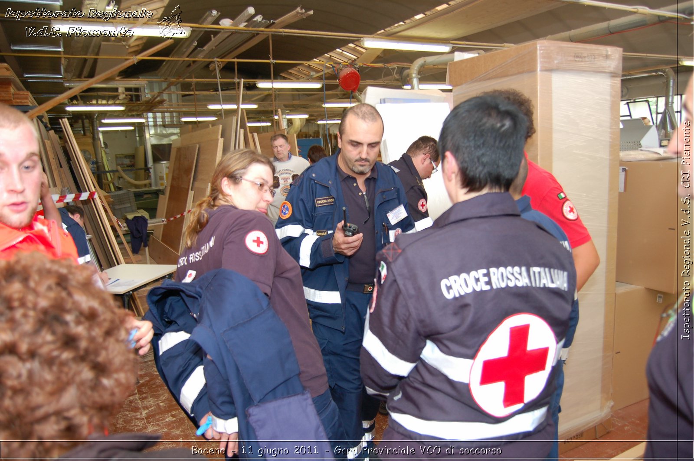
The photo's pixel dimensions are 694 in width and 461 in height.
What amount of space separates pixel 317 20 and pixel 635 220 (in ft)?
37.0

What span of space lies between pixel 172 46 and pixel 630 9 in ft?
42.3

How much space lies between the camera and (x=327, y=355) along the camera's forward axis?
254cm

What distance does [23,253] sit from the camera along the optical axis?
0.79 metres

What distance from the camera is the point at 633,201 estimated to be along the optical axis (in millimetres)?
3170

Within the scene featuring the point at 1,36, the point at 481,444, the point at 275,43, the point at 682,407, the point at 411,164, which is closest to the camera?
the point at 682,407

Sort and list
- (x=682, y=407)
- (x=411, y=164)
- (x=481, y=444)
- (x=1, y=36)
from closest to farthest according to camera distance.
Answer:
(x=682, y=407), (x=481, y=444), (x=411, y=164), (x=1, y=36)

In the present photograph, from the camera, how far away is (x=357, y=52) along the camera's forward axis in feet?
46.6

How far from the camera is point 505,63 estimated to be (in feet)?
8.68

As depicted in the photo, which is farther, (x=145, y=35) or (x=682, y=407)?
(x=145, y=35)

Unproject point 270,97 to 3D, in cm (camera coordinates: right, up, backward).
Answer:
(-335, 579, -1864)

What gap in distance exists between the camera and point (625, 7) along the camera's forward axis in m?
5.15

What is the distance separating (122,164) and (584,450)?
19.3 m

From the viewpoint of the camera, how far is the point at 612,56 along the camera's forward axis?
2.59 metres

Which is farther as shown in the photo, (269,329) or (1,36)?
(1,36)

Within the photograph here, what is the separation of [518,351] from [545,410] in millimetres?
266

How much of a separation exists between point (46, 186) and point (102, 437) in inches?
85.2

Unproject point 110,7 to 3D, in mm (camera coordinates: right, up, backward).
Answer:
(-2946, 2784, -5352)

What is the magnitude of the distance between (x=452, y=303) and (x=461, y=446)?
404 mm

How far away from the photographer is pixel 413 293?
1.15m

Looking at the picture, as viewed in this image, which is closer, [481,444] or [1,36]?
[481,444]

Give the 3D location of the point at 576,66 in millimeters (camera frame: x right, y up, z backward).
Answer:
(1334, 953, -2496)

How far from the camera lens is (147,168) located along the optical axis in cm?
1556
